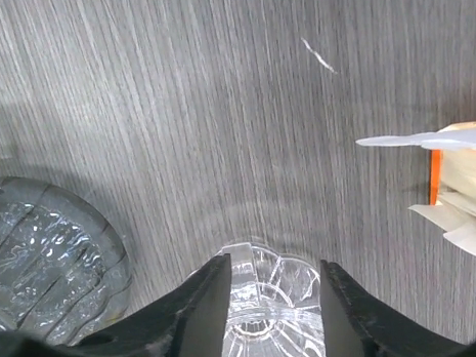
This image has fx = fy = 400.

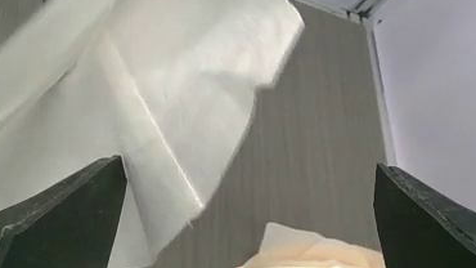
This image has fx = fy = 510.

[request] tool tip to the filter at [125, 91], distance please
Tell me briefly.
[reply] From the end effector fingertips to the filter at [125, 91] it is 1.7 inches.
